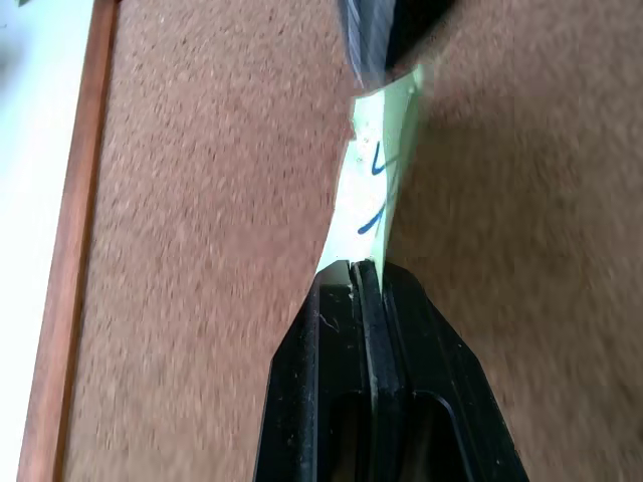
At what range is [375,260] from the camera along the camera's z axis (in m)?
0.095

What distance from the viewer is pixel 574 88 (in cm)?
11.2

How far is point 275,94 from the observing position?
0.524 feet

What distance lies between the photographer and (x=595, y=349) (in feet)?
0.295

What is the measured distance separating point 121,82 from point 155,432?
177 mm

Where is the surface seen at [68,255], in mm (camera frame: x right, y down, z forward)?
(-114, 6, 176)

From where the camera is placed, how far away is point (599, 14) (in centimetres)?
11.7

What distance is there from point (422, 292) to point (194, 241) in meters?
0.098

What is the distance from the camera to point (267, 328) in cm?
12.5

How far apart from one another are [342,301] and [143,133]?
0.156m

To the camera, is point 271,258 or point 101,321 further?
point 101,321

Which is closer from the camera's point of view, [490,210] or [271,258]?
[490,210]

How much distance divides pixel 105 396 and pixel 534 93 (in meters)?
0.175

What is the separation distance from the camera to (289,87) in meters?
0.158

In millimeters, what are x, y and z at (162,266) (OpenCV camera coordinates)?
(-62, 9, 153)

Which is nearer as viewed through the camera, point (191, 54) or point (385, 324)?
point (385, 324)

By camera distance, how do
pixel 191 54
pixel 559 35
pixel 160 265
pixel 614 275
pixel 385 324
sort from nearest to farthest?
pixel 385 324, pixel 614 275, pixel 559 35, pixel 160 265, pixel 191 54

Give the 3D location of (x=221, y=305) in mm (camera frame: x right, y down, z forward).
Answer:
(-34, 22, 136)

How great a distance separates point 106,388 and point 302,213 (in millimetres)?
96

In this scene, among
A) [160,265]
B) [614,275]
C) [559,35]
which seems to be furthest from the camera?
[160,265]

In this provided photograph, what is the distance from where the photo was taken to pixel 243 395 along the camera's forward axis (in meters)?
0.121

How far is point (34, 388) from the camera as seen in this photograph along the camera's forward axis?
155 millimetres

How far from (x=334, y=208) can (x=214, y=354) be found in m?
0.062
